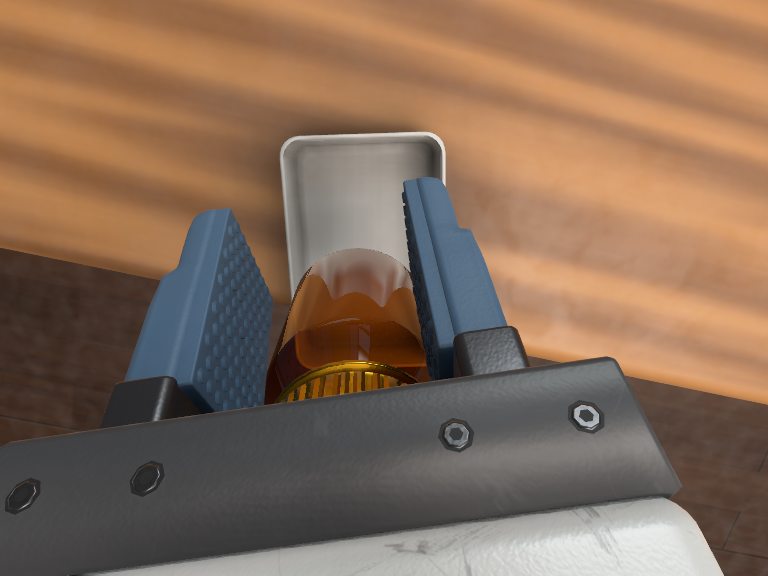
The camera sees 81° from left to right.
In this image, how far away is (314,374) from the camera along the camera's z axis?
11.3 cm

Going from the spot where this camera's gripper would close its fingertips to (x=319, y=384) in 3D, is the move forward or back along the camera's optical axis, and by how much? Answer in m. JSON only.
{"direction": "back", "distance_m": 0.023}

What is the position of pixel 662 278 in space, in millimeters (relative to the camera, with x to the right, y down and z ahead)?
(165, -6, 268)

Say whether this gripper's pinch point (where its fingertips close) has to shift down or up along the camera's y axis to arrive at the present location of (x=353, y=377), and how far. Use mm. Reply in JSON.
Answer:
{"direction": "down", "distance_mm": 33}

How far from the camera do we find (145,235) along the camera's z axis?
26.2 cm

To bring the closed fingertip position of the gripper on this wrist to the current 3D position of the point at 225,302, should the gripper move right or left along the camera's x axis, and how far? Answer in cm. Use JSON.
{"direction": "left", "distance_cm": 2.0}

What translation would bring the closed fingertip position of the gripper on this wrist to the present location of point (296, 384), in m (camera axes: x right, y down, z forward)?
(-0.007, 0.036, -0.016)

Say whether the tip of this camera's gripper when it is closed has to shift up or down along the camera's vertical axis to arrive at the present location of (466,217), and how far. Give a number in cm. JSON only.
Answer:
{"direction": "up", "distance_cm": 2.9}

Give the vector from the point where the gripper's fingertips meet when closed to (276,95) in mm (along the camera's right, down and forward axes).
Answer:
(-43, -92, 114)

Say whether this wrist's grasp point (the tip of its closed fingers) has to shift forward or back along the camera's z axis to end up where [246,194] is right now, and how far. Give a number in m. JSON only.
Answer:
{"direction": "forward", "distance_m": 0.126}

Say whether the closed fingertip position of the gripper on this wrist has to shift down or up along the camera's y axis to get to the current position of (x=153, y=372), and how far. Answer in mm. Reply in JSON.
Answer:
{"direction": "down", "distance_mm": 27}

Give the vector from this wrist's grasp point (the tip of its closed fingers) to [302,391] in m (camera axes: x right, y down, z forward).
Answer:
(-0.004, 0.036, -0.023)

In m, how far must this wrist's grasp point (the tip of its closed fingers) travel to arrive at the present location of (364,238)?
0.131

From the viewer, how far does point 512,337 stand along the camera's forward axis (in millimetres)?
78

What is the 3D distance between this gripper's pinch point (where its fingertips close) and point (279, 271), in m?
0.144

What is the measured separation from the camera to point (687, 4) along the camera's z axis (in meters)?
0.234

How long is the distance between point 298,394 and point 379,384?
1.9cm

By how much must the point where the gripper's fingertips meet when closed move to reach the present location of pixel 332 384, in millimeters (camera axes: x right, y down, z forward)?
(3, 34, -26)
